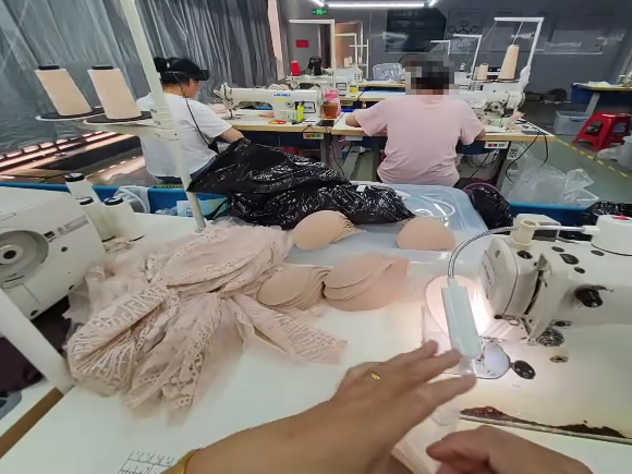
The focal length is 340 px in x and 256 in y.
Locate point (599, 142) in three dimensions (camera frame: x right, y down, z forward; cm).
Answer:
(313.6, -135.2, 322.6)

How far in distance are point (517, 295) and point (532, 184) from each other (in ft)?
5.31

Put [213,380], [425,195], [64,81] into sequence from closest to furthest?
[213,380], [64,81], [425,195]

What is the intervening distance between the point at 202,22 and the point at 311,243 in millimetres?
4476

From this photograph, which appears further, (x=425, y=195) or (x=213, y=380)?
(x=425, y=195)

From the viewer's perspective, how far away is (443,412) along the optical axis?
0.39 meters

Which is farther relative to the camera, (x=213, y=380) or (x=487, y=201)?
(x=487, y=201)

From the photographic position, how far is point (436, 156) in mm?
1218

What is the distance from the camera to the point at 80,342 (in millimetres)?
433

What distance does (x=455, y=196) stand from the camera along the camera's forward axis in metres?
0.79

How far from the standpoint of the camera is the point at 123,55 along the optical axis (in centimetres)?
283.2

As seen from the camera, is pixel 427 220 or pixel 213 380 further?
pixel 427 220

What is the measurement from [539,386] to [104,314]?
51.8 centimetres

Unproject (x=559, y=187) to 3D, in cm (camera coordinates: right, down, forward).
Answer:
(121.0, -31.7, 152.9)

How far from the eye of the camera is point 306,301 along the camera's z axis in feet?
1.72

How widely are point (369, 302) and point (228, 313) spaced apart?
193 millimetres

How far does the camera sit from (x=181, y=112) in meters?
1.31

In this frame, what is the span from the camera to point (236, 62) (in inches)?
169.61

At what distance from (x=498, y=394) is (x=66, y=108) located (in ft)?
2.91

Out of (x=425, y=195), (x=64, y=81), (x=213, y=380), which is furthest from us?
(x=425, y=195)

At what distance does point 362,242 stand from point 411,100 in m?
0.89

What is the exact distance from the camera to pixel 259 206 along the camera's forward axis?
667mm

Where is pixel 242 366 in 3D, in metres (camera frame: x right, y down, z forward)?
(-0.081, 0.193, 0.448)
